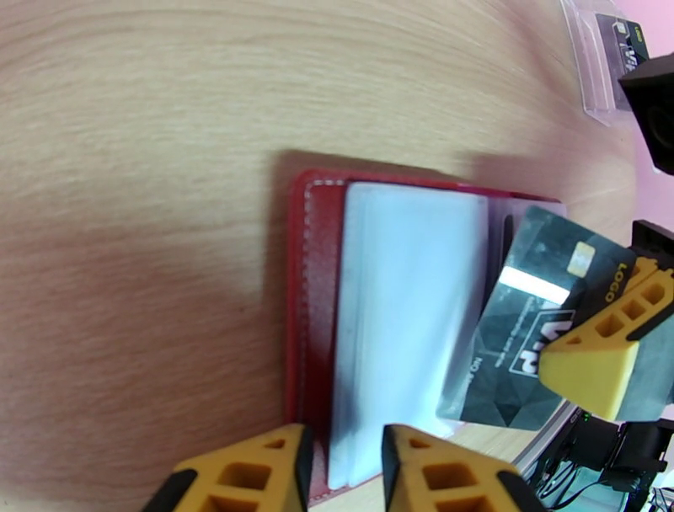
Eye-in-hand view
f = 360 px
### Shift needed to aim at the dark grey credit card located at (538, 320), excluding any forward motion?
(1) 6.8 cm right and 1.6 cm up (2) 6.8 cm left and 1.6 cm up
1

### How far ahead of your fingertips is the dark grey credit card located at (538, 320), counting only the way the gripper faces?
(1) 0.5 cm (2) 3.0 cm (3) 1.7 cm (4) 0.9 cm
2

